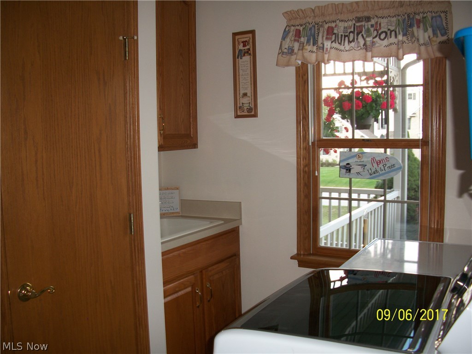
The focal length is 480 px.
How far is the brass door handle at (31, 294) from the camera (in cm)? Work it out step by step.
Endpoints: (17, 298), (54, 287)
True size: about 13.1 cm
Apparent size = sqrt((54 - 17)^2 + (298 - 287)^2) = 39 px
Distance = focal length * true size / apparent size = 480 * 13.1 / 39 = 161.2 cm
